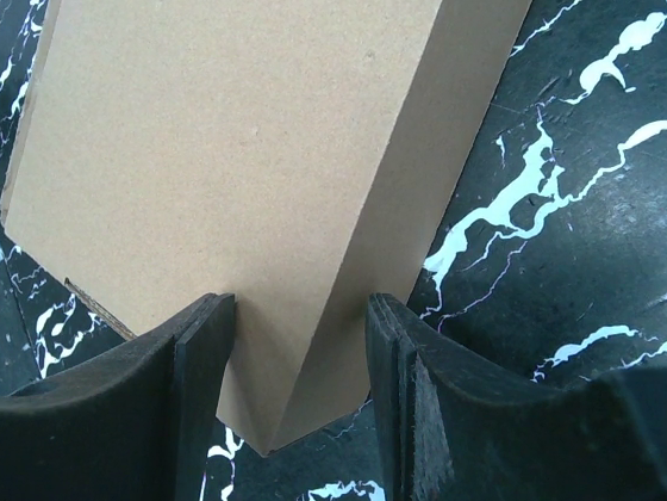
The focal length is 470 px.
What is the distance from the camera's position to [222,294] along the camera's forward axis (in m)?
0.150

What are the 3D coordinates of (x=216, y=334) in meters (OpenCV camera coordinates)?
(-0.033, 0.023, 0.129)

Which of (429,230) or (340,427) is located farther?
(340,427)

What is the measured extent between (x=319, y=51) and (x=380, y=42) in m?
0.018

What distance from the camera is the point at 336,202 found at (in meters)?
0.128

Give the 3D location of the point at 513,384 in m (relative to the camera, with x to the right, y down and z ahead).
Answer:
(0.029, 0.022, 0.076)

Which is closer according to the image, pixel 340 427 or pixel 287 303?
pixel 287 303

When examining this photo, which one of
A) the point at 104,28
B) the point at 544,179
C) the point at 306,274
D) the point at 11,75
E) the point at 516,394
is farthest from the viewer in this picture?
the point at 11,75

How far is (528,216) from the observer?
0.162 metres

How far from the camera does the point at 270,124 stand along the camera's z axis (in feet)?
0.456

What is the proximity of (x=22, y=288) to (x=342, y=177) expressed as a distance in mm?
314

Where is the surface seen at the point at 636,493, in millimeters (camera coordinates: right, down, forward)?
(24, 19, 38)

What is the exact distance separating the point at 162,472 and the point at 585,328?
0.132m

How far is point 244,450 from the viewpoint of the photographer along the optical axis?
221 millimetres

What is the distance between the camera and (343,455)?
0.194m

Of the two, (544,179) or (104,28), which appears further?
(104,28)

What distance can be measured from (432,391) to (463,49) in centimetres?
9.9

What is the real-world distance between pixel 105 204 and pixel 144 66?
0.055m

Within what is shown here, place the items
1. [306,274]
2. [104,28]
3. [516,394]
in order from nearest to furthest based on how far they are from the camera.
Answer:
1. [516,394]
2. [306,274]
3. [104,28]

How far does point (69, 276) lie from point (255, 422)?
109 mm

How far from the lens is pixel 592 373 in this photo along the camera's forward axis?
0.150 m

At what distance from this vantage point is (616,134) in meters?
0.150

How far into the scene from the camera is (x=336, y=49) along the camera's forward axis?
128mm
